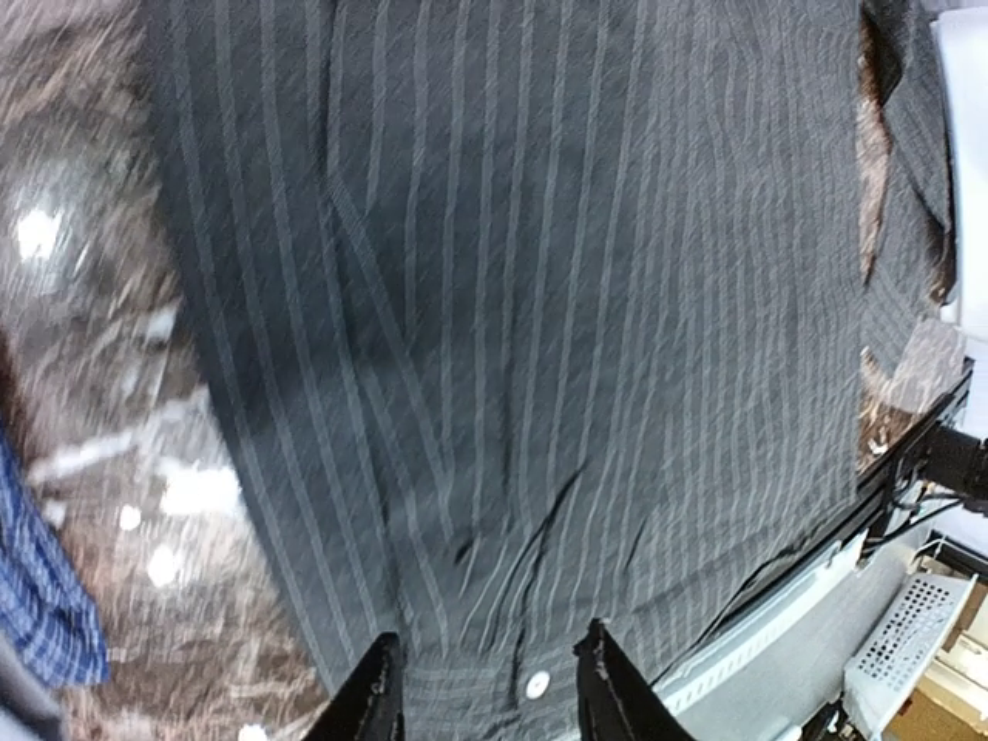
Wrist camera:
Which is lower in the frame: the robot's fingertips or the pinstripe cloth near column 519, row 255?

the robot's fingertips

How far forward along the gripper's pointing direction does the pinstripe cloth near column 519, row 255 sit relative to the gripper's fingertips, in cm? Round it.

about 10 cm

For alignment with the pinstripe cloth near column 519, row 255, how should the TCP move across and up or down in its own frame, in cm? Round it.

1 cm to the right, 5 cm up

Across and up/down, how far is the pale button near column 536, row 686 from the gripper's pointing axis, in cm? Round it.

2 cm to the right, 13 cm down

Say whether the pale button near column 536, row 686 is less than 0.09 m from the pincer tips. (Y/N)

N

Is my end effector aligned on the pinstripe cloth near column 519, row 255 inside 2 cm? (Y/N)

N

